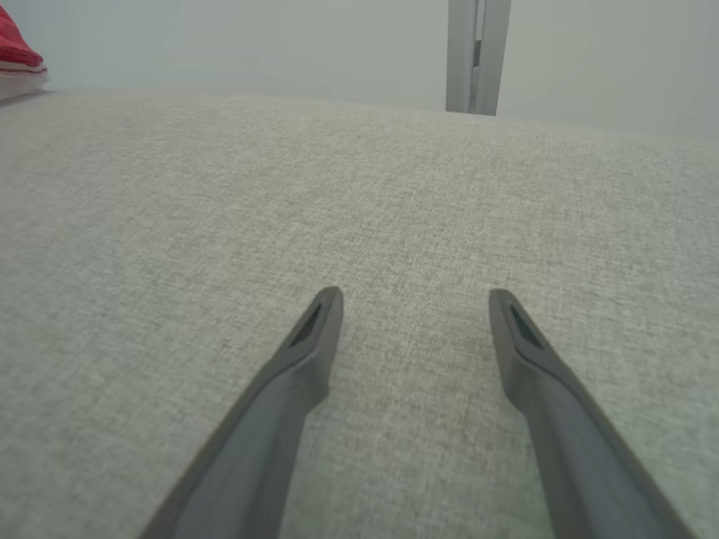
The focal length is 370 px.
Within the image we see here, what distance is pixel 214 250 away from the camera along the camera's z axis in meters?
0.15

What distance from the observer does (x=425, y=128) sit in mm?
217

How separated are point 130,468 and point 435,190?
0.458 feet

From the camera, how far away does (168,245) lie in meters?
0.15

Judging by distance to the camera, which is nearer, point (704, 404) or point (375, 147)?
point (704, 404)

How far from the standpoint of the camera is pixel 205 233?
0.16 m

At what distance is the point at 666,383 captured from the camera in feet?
0.28

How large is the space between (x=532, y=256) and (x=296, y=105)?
214 millimetres

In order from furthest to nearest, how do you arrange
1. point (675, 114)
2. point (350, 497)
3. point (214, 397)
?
1. point (675, 114)
2. point (214, 397)
3. point (350, 497)

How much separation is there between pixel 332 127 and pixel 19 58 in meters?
0.40

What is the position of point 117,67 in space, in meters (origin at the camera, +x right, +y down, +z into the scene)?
(-0.466, -0.391, 0.748)

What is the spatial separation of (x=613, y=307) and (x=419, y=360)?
62 mm

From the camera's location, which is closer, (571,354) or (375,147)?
(571,354)

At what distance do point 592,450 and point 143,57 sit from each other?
34.87 inches

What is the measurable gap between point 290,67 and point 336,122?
44.5cm

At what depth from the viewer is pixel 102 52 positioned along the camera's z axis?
73.7 cm

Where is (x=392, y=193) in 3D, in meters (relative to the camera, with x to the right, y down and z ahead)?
(0.015, -0.034, 0.164)

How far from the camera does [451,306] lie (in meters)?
0.11

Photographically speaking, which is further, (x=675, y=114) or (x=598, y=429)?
(x=675, y=114)

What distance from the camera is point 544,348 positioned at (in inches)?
3.09

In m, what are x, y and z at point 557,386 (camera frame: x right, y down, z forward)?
(0.039, 0.023, 0.069)

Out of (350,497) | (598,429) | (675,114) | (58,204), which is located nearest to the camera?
(598,429)

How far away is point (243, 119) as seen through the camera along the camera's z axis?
0.835ft
